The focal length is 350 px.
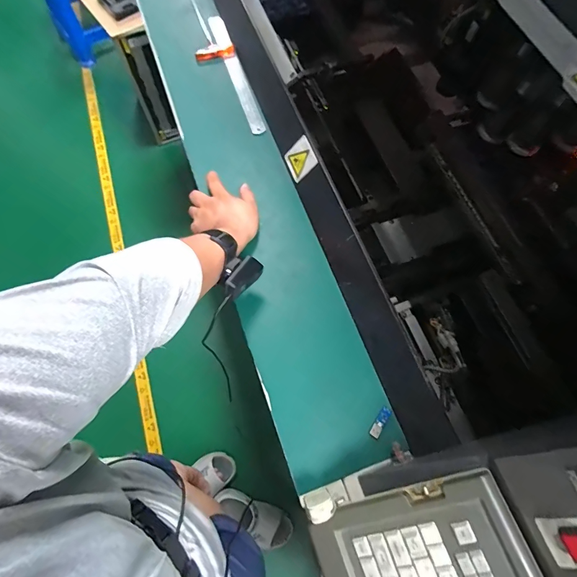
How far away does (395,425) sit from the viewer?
1.583 feet

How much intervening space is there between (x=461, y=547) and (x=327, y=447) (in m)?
0.182

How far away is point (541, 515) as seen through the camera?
0.312 metres

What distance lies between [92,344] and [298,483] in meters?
0.338

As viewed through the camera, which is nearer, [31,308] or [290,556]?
[31,308]

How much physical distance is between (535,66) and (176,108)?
671 millimetres

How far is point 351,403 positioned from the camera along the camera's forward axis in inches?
19.60

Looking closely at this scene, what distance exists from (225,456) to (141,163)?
1446 mm

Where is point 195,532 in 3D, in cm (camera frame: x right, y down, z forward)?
(-10.3, 26.8, 38.8)

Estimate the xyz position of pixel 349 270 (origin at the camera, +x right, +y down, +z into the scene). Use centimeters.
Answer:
(9.2, -2.7, 52.7)

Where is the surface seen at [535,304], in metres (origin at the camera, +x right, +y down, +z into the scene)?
(0.462, 0.031, 0.657)

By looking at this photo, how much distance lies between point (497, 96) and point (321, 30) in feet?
1.528

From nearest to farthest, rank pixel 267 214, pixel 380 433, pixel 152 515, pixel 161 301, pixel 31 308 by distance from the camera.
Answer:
pixel 31 308, pixel 161 301, pixel 152 515, pixel 380 433, pixel 267 214

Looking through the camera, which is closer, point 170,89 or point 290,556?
point 170,89

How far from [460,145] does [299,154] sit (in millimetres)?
407

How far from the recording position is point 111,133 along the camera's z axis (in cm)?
187.4

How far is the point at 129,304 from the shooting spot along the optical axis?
297 mm

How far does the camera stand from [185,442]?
4.640 feet

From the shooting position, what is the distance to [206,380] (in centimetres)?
147.6

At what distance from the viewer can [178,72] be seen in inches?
26.47

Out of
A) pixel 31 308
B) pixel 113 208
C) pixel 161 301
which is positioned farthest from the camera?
pixel 113 208

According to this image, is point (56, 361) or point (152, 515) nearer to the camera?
point (56, 361)

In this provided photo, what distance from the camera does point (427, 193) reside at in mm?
811
